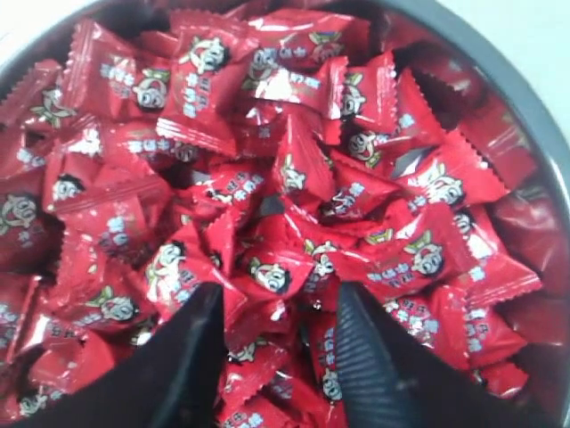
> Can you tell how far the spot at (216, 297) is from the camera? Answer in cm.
10.4 centimeters
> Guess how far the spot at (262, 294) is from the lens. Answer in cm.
13.8 centimeters
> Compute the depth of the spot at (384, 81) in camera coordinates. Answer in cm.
15.2 centimeters
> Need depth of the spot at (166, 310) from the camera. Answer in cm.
13.4 centimeters
